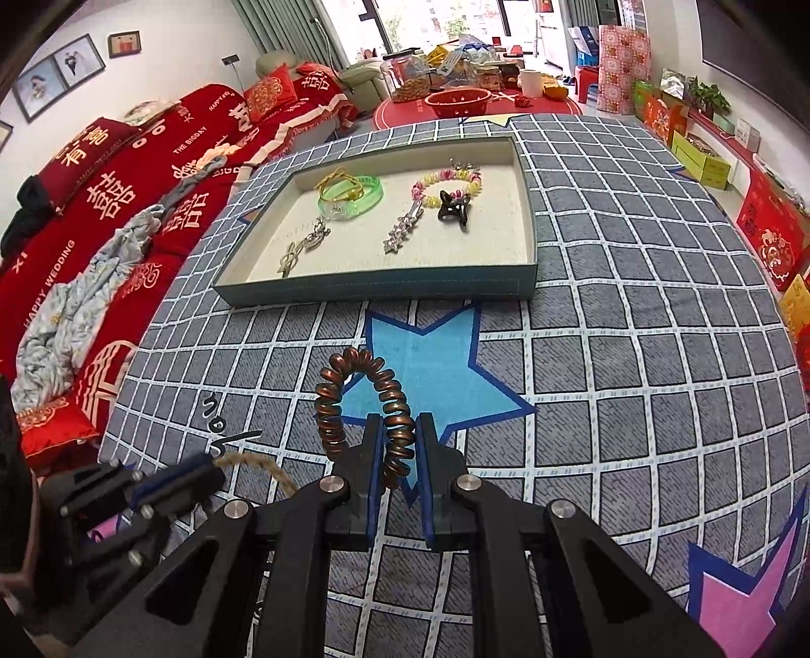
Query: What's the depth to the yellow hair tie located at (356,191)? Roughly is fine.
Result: 314 mm
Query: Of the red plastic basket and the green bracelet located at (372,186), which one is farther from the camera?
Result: the red plastic basket
